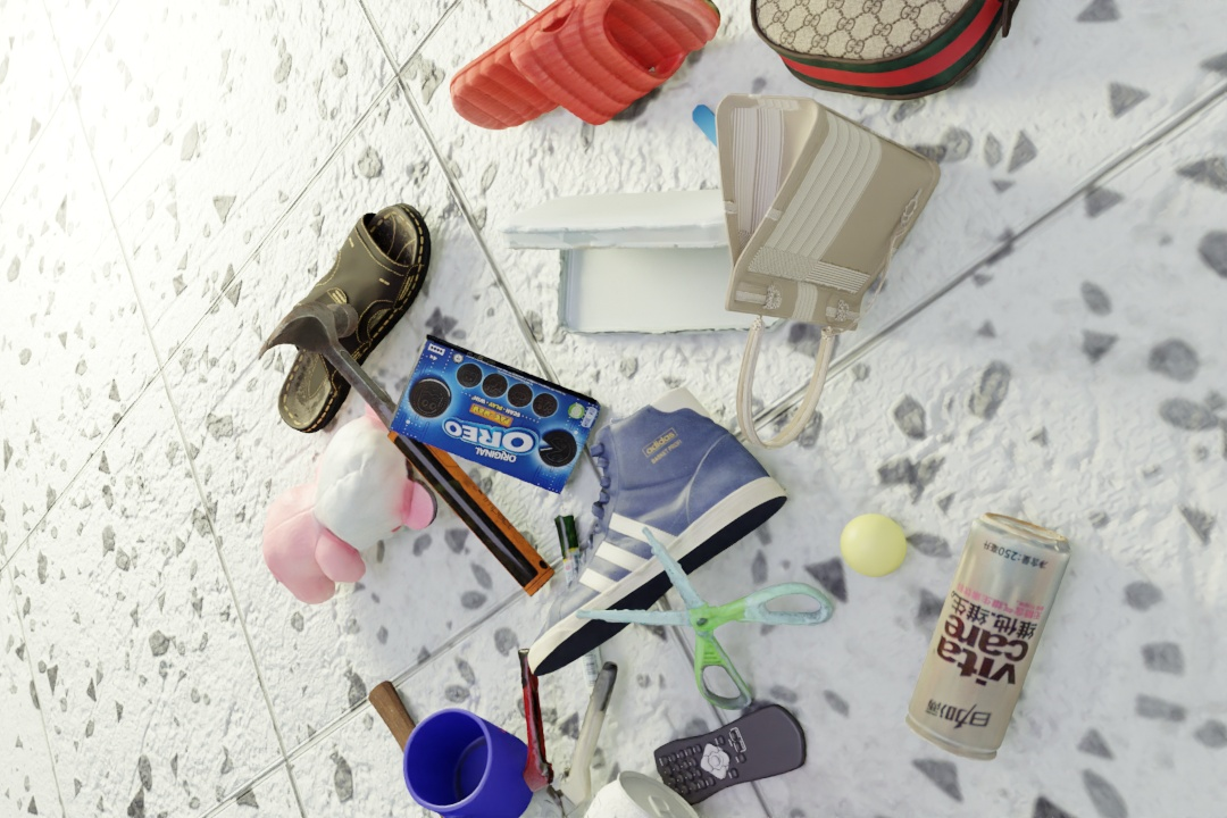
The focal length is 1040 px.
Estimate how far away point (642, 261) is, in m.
0.724
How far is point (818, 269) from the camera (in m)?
0.604
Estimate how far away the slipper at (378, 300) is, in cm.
100.3
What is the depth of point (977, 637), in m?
0.582
